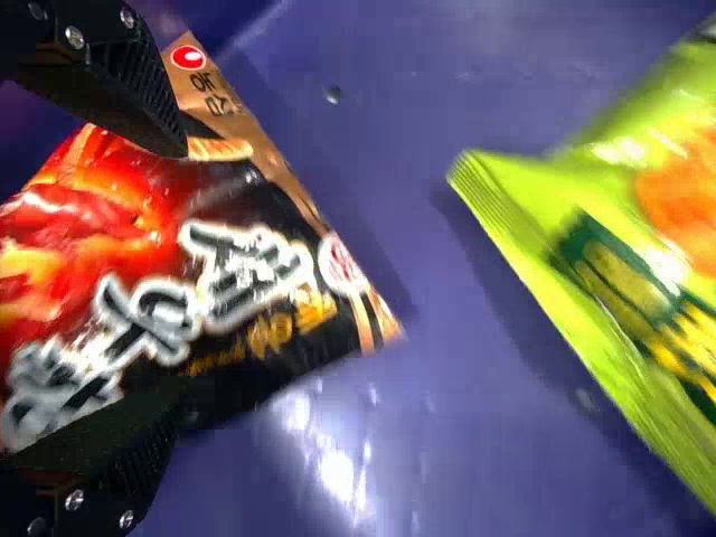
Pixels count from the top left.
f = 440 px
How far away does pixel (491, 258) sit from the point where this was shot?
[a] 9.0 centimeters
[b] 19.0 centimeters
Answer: [b]
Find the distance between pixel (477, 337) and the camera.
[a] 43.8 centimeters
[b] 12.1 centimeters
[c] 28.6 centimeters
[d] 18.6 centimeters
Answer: [d]
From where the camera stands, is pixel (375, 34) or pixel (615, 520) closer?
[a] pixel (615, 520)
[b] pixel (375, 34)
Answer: [a]
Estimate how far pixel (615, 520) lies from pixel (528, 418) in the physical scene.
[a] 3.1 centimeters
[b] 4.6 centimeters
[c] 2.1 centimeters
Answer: [b]
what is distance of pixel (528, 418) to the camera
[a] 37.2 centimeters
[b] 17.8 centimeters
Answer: [b]
